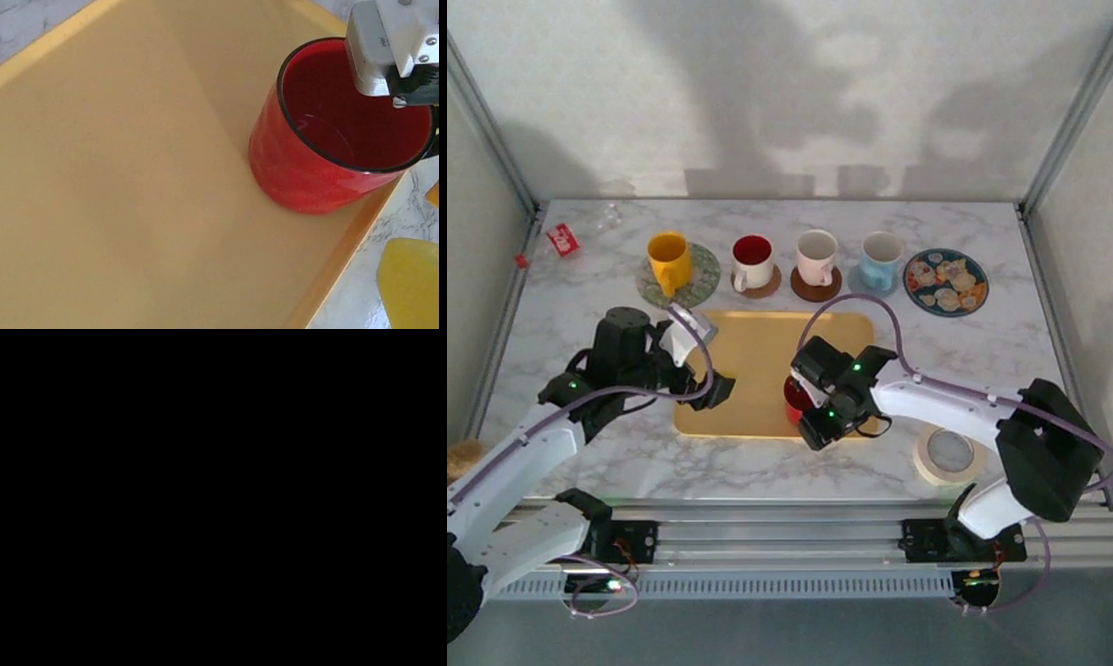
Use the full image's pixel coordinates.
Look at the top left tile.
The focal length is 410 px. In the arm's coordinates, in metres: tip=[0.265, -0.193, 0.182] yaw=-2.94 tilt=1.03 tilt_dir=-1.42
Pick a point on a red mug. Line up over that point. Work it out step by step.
Red mug: pixel (327, 134)
Spot straight below the gripper: (145, 318)
Gap right in the image: about 0.128 m
Gap up in the image: about 0.126 m
Image right, in the arm's axes = (cos(yaw), sin(yaw)) = (cos(-2.94), sin(-2.94)) = (-0.980, -0.200)
Image up, in the arm's axes = (-sin(yaw), cos(yaw)) = (0.200, -0.980)
Move = gap right * image right + gap up * image up = 0.128 * (-0.980, -0.200) + 0.126 * (0.200, -0.980) = (-0.100, -0.149) m
New position = tip + move = (0.265, -0.193) + (-0.100, -0.149) = (0.165, -0.342) m
Distance to move = sqrt((-0.100)^2 + (-0.149)^2) = 0.179 m
Lined up already (within 0.02 m)? 0.179 >= 0.02, so no
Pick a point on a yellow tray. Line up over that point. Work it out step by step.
Yellow tray: pixel (98, 197)
Spot straight below the gripper: (145, 318)
Gap right in the image: about -0.035 m
Gap up in the image: about 0.073 m
Image right, in the arm's axes = (cos(yaw), sin(yaw)) = (cos(-2.94), sin(-2.94)) = (-0.980, -0.200)
Image up, in the arm's axes = (-sin(yaw), cos(yaw)) = (0.200, -0.980)
Move = gap right * image right + gap up * image up = -0.035 * (-0.980, -0.200) + 0.073 * (0.200, -0.980) = (0.049, -0.065) m
New position = tip + move = (0.265, -0.193) + (0.049, -0.065) = (0.314, -0.258) m
Distance to move = sqrt(0.049^2 + (-0.065)^2) = 0.081 m
Lined up already (within 0.02 m)? 0.081 >= 0.02, so no
